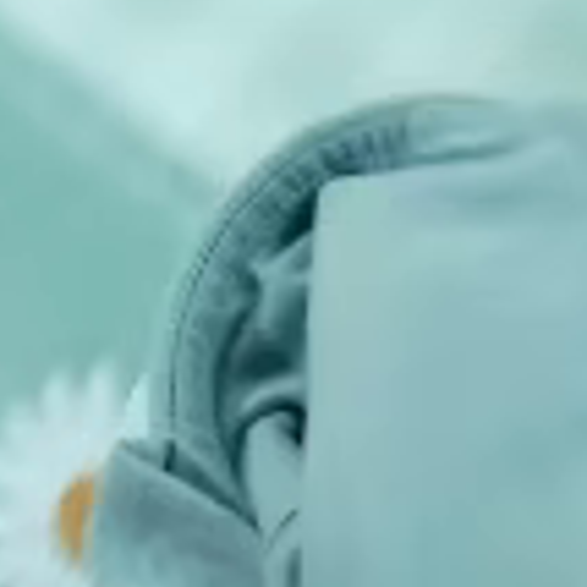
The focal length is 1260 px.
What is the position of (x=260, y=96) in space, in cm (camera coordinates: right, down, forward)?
(-1.2, -7.4, 47.8)

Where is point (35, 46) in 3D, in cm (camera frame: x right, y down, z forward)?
(-10.5, -10.0, 52.4)

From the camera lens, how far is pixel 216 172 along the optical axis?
47.8 centimetres

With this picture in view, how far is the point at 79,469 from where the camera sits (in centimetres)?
46.9

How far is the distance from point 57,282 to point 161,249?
46 millimetres

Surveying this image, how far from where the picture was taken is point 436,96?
451mm

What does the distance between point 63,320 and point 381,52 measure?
157 mm

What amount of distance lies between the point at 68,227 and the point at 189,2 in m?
0.099

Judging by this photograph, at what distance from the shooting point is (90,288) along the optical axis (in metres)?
0.487

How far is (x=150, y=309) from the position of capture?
1.556 ft

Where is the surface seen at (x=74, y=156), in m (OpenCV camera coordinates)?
(-0.087, -0.054, 0.504)

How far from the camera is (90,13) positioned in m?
0.517

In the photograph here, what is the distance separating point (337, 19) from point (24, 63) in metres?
0.136

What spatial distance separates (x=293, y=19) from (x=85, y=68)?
0.090 m

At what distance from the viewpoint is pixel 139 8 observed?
0.509 meters

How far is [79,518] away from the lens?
464 millimetres

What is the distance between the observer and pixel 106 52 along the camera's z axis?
0.510m
